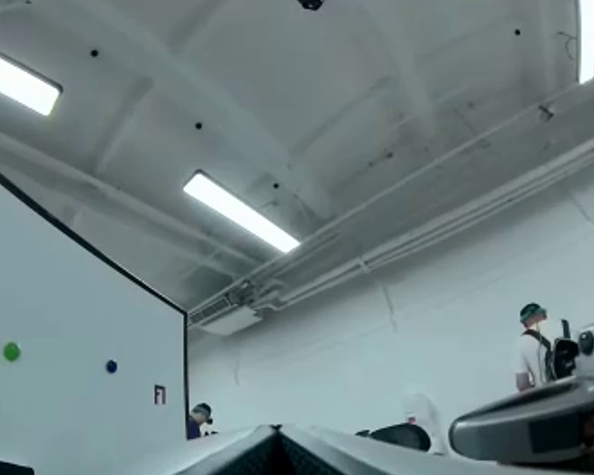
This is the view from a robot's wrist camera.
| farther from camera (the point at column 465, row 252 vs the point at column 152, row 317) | The point at column 465, row 252. |
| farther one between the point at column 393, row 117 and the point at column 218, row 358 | The point at column 218, row 358. |
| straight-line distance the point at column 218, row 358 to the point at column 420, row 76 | 4.53 m. |
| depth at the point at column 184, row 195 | 2.82 m. |
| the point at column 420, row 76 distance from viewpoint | 2.16 m. |
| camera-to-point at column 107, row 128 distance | 2.10 m. |
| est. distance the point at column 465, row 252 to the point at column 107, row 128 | 4.00 m. |
